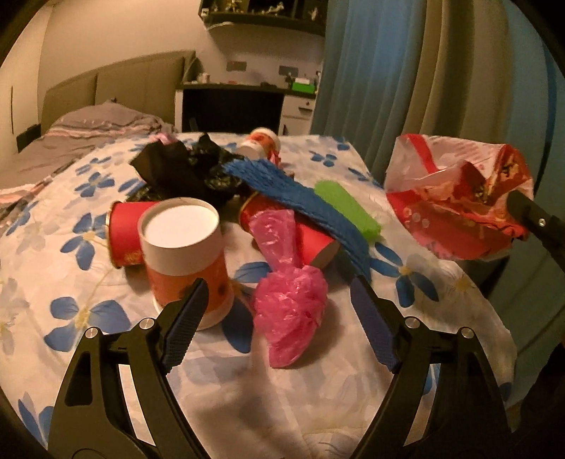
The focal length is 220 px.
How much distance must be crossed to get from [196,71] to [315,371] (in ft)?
6.665

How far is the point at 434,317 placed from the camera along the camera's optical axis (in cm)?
17.4

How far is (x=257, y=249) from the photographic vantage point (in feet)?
0.744

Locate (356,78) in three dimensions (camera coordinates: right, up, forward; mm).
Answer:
(335, 639, 732)

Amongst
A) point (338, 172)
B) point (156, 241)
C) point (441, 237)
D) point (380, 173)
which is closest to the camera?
point (156, 241)

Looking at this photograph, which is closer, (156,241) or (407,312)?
(156,241)

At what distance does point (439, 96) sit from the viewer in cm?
34.6

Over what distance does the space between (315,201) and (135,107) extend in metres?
1.773

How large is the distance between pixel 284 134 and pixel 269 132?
1063mm

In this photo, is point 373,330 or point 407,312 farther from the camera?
point 407,312

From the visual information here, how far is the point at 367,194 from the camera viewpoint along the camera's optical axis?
39.1 cm

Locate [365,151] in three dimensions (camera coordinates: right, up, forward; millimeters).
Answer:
(316, 270, 719)

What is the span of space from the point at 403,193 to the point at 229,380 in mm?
186

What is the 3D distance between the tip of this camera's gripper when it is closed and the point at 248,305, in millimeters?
58

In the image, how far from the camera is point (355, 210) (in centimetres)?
28.4

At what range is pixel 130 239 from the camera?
14.5 centimetres

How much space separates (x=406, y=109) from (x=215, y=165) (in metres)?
0.588

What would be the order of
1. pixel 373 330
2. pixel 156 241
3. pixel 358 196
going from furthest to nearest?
pixel 358 196 → pixel 156 241 → pixel 373 330

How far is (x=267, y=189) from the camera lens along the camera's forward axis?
0.594 feet

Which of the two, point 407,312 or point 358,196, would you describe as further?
point 358,196

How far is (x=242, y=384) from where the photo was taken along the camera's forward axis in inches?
4.53

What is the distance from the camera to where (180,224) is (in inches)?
4.87

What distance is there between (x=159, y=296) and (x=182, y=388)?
6.8 cm

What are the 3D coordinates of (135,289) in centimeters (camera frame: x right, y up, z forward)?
(-13.1, -5.8, 15.6)

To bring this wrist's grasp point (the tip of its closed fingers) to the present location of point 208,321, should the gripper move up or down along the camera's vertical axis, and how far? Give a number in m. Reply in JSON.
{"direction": "down", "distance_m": 0.037}

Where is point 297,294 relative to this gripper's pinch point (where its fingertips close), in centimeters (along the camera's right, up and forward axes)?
(1.2, -1.0, 0.4)

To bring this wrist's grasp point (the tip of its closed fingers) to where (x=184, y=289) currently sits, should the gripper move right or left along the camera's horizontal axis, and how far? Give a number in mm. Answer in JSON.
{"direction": "left", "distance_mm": 58}
